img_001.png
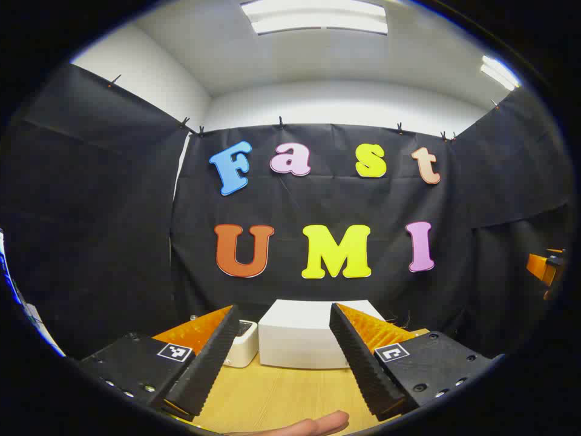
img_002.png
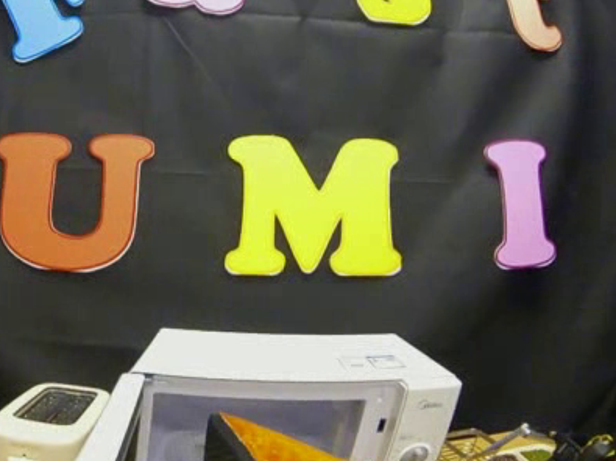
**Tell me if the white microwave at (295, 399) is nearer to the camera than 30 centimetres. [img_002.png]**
No

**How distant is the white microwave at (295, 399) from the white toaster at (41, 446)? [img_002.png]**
29.7 centimetres

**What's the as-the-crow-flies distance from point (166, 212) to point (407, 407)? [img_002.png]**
58.3 centimetres

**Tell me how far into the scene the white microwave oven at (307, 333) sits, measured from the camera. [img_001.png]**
46.8 centimetres

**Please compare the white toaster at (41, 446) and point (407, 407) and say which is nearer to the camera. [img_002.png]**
The white toaster at (41, 446)

